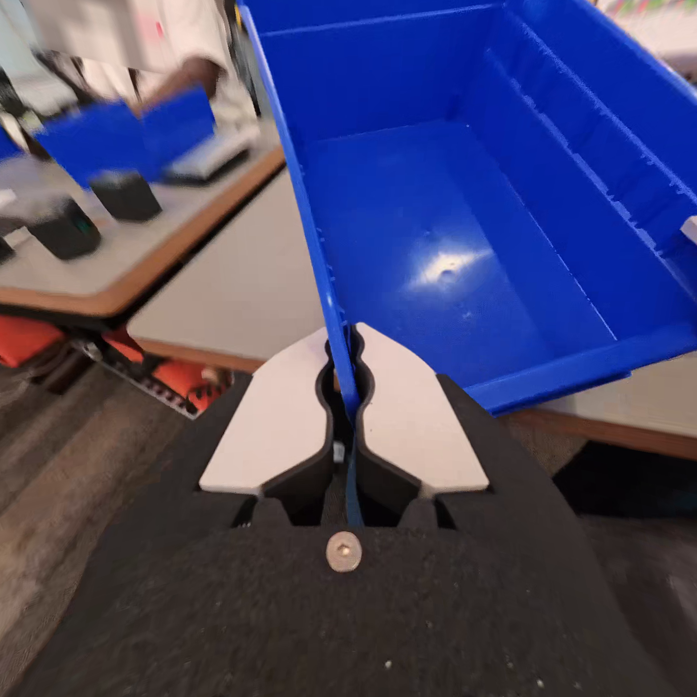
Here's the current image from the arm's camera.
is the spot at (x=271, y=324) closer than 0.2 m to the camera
no
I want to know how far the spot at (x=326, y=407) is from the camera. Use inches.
Close to 3.3 in.
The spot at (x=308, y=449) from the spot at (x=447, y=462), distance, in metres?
Roughly 0.033 m in a straight line.
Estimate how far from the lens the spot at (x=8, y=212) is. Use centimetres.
57.2 cm, roughly.
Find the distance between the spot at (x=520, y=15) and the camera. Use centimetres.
Roughly 21.5 cm.
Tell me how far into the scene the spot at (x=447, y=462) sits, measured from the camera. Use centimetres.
Somewhere near 6.8 cm.
